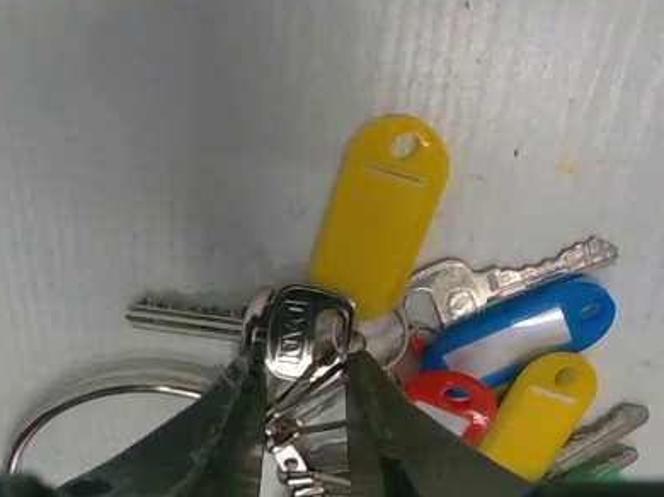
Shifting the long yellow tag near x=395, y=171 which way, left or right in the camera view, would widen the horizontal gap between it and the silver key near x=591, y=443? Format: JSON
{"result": "left"}

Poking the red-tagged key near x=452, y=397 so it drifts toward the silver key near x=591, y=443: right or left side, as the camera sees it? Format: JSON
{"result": "left"}

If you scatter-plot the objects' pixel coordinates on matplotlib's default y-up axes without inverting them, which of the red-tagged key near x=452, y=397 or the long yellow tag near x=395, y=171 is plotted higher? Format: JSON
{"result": "the red-tagged key"}

